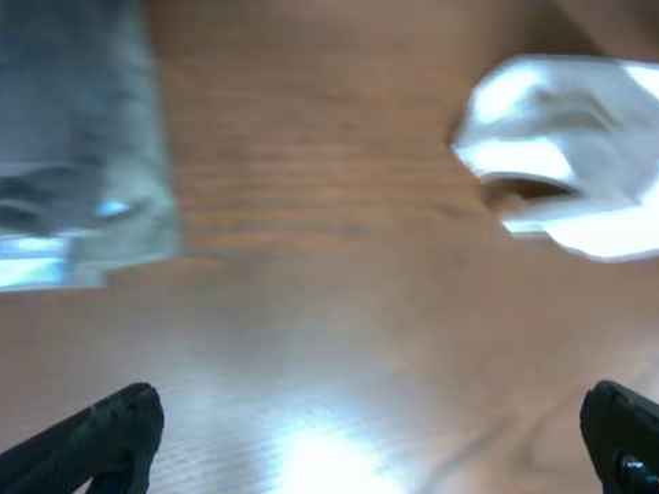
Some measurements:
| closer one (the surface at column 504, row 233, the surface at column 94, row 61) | The surface at column 94, row 61. |
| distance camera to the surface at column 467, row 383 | 0.363m. |
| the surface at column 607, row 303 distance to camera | 0.398m. |
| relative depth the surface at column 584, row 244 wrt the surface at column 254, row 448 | 0.054m. |
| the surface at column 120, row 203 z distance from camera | 0.284m. |
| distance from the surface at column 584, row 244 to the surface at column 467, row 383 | 0.162m. |
